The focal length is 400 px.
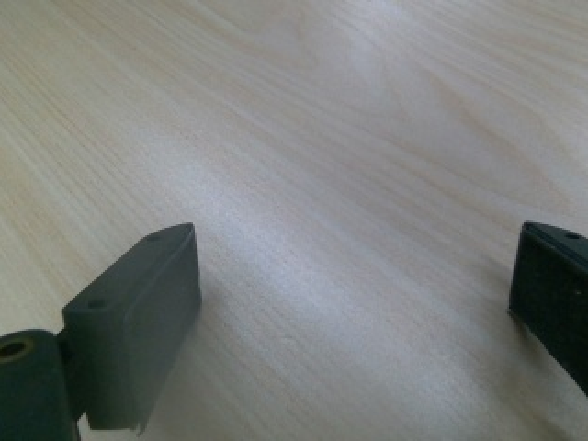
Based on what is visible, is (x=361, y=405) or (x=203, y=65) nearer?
(x=361, y=405)

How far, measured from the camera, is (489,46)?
0.471 feet

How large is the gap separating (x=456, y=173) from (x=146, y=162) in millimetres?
97

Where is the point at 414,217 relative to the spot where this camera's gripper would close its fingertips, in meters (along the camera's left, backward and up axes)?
(-0.019, -0.001, 0.007)

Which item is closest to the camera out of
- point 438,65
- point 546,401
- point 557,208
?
point 546,401

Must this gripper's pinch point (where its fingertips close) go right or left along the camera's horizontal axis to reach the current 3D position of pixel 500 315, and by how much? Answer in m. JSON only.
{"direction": "right", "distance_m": 0.036}

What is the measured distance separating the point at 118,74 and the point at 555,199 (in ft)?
0.50

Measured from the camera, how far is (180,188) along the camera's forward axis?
12.3 cm

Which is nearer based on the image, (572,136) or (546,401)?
(546,401)

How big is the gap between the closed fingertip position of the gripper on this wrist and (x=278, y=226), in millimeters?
21

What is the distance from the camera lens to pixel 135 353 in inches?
2.54

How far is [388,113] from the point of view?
0.432 feet

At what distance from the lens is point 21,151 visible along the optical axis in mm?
135

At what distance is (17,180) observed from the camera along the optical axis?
0.424ft

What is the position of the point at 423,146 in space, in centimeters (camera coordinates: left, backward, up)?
(-4.1, -12.4, 2.4)

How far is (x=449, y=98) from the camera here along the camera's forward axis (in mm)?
133

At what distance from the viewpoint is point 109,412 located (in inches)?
2.54

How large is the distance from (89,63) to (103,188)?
0.06 m

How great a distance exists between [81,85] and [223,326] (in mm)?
106

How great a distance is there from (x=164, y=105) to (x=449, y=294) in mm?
110

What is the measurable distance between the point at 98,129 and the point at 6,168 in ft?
0.10

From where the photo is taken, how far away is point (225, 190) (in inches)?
4.80

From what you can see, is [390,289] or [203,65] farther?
[203,65]

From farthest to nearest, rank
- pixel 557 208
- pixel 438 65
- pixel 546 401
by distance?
pixel 438 65
pixel 557 208
pixel 546 401

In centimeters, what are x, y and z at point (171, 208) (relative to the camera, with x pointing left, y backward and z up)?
(3.6, -12.0, 0.4)

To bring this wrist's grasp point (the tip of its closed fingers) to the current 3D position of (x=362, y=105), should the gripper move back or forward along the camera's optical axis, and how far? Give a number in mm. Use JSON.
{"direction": "forward", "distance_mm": 22}

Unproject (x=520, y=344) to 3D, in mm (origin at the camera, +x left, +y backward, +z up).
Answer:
(-56, -94, -30)
